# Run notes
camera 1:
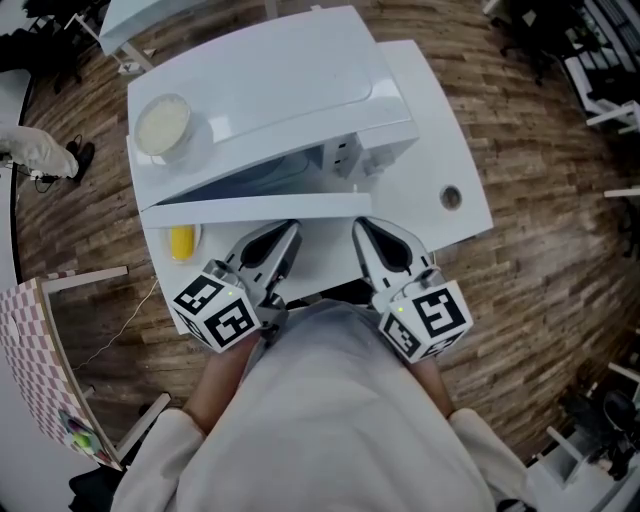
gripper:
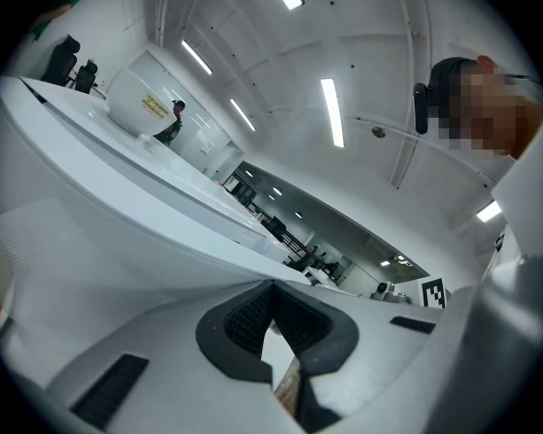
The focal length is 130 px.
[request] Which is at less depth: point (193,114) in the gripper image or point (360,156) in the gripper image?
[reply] point (360,156) in the gripper image
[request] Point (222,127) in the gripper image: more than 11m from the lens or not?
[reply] nope
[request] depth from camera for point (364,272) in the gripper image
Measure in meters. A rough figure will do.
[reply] approximately 4.2m
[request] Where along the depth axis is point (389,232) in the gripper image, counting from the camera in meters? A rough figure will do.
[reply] approximately 2.3m
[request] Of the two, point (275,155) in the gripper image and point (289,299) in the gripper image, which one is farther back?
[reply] point (275,155) in the gripper image
